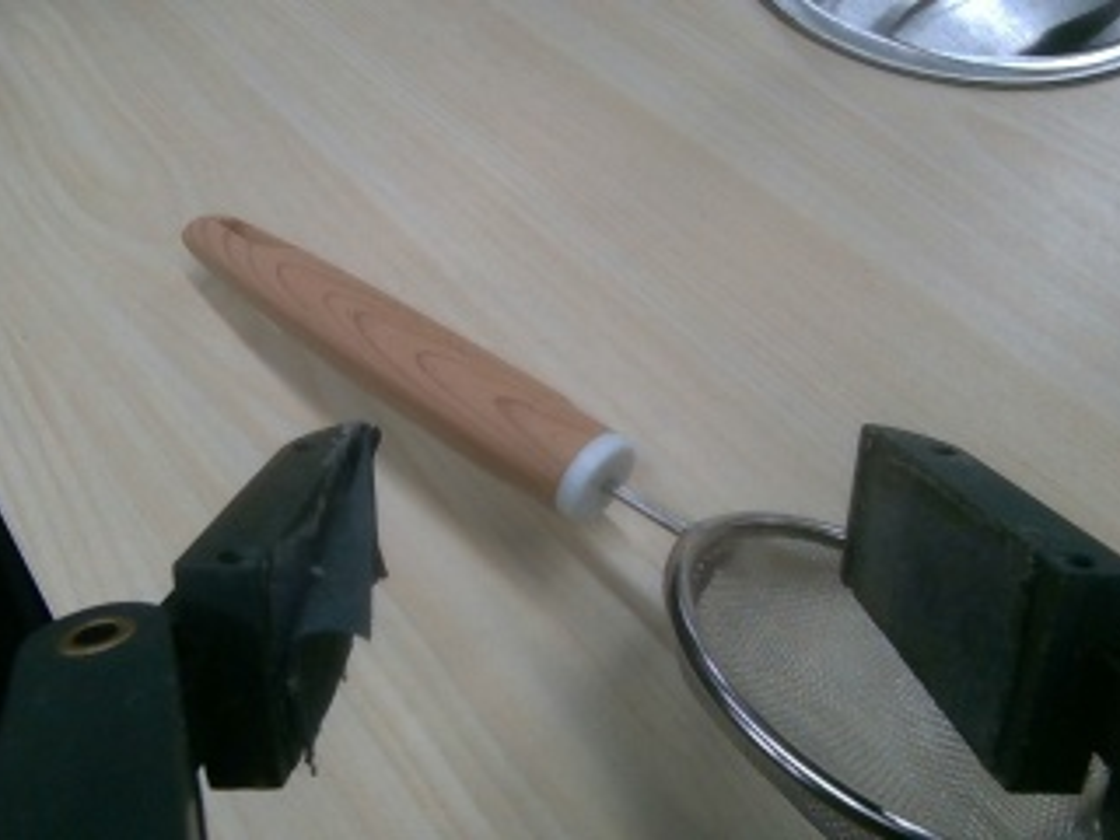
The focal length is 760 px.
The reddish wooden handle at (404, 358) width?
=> 0.017 m
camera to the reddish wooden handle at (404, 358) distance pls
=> 0.143 m
